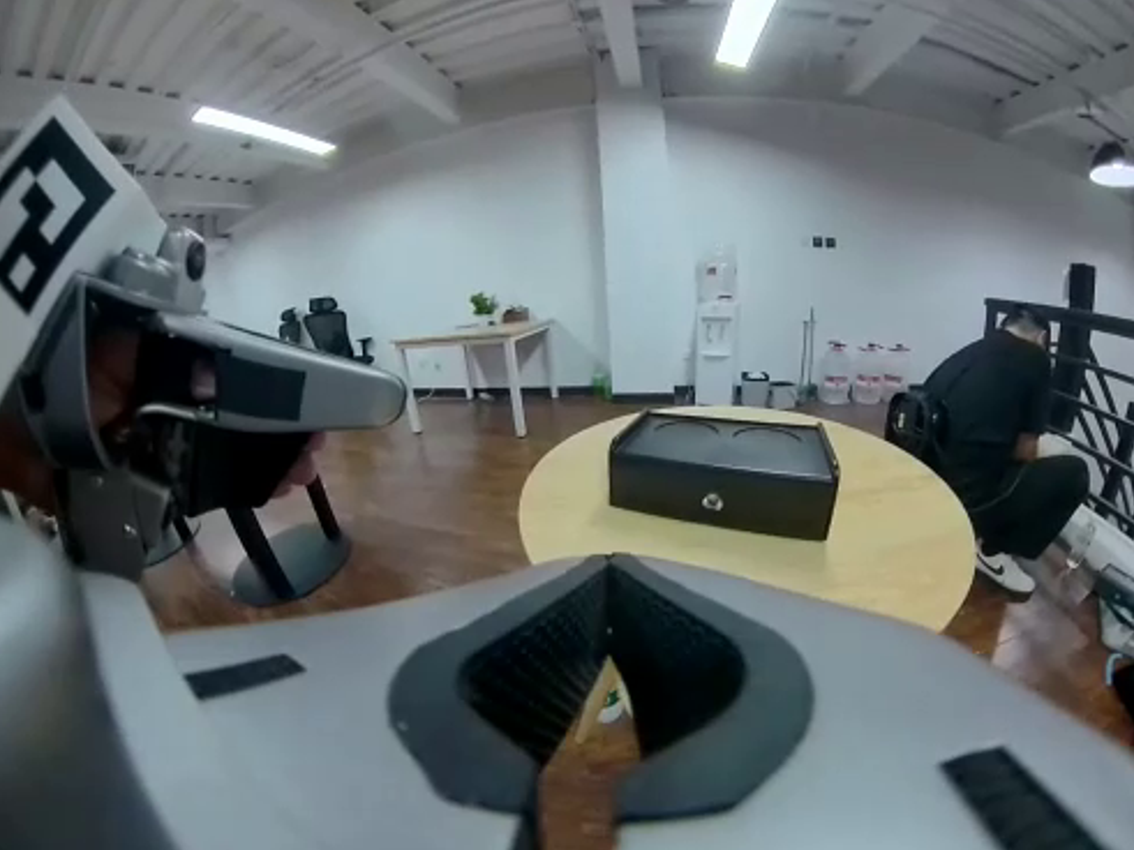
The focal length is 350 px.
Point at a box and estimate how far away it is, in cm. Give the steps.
Pixel: (744, 474)
Edge pixels: (611, 466), (837, 483)
Apparent size = sqrt((837 - 611)^2 + (483 - 466)^2) = 227 px
Actual size ≈ 23.0 cm
Depth = focal length * actual size / apparent size = 350 * 23.0 / 227 = 35.5 cm
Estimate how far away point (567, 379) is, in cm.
323.6
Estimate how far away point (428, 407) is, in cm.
316.4
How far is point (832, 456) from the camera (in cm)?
32.1
